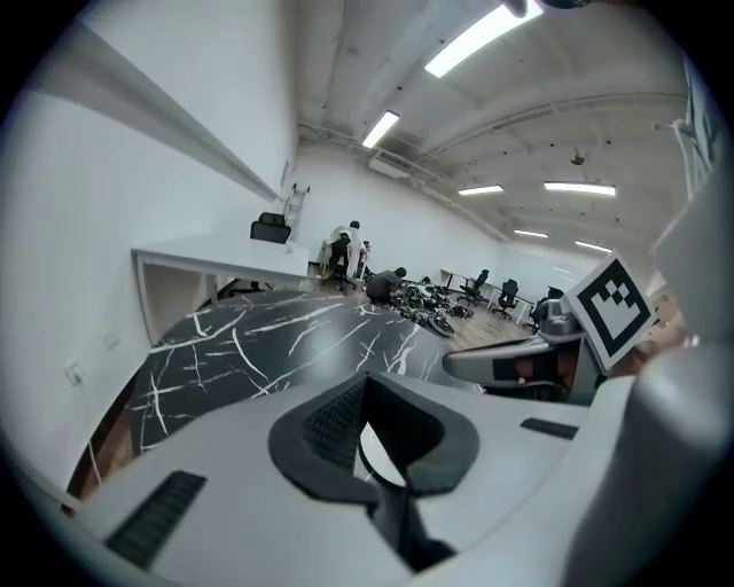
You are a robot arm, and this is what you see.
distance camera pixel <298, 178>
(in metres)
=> About 3.721 m
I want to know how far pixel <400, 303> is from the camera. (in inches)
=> About 118.2 in
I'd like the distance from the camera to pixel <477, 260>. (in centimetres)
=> About 570.7 cm
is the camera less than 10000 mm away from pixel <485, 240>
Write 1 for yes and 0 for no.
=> 1
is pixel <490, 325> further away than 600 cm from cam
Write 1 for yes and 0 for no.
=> 0
